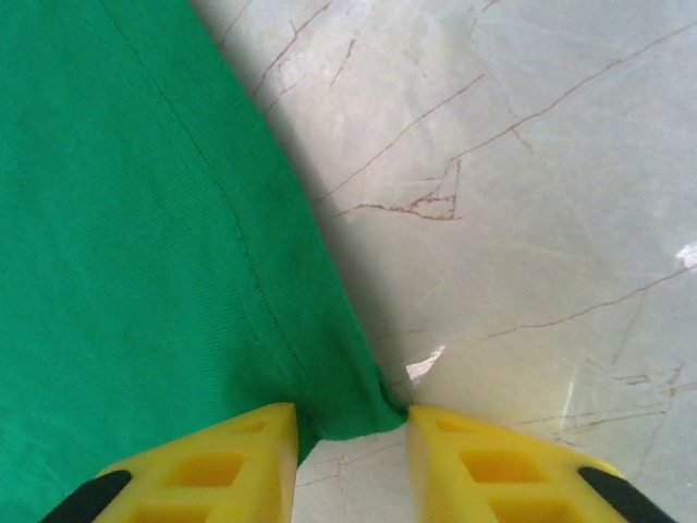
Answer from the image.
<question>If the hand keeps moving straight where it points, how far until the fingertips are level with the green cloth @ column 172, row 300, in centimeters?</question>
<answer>Roughly 1.4 cm ahead of the tips.</answer>
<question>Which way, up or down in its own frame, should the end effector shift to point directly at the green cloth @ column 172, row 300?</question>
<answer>It's up.</answer>
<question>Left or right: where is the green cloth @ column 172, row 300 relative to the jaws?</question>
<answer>Going by the photo, left.</answer>
